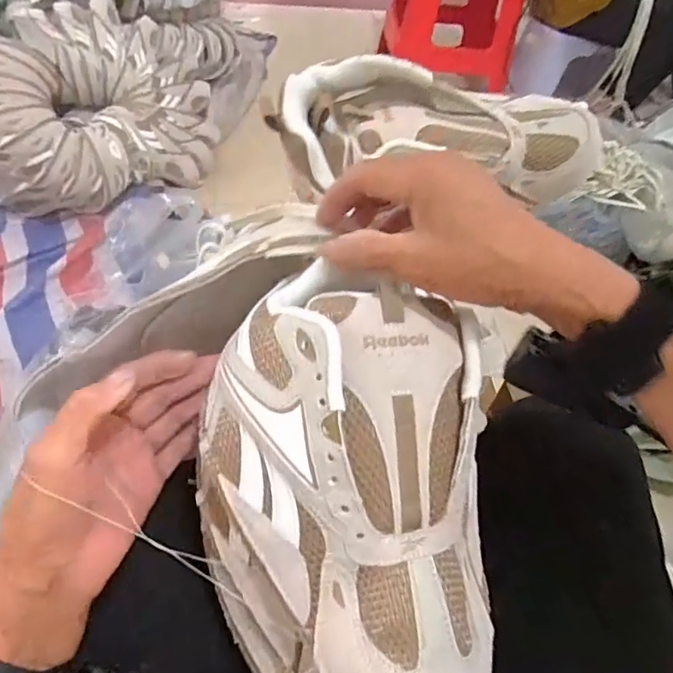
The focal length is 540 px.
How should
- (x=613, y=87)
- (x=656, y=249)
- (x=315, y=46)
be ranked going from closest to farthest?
(x=656, y=249) → (x=613, y=87) → (x=315, y=46)

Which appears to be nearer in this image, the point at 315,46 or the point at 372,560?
the point at 372,560

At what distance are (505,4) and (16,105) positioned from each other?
147.7 centimetres

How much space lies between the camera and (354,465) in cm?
25.8

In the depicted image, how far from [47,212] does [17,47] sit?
35.3 cm

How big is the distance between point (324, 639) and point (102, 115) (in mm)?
1243

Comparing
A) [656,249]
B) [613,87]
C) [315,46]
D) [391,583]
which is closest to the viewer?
[391,583]

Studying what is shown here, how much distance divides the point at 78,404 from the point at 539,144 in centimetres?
35.2

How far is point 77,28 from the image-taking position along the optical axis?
125.1 centimetres

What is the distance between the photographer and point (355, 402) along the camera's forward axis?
0.259 meters

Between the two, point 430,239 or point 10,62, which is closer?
point 430,239

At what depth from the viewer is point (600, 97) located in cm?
179.7

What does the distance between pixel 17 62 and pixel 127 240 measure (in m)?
0.453

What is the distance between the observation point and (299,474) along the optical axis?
0.825 feet

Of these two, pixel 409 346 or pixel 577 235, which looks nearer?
pixel 409 346

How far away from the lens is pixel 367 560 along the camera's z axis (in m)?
0.250

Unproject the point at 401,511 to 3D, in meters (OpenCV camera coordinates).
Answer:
(0.031, 0.084, 0.257)

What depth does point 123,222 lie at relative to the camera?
1.161 meters

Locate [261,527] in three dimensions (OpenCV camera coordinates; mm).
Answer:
(-37, 95, 267)

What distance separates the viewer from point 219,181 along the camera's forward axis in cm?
136.9

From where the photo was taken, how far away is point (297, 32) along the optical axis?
2.387m

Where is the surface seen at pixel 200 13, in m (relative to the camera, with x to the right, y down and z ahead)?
(-0.404, -0.956, 1.590)

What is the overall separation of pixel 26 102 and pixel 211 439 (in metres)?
1.133
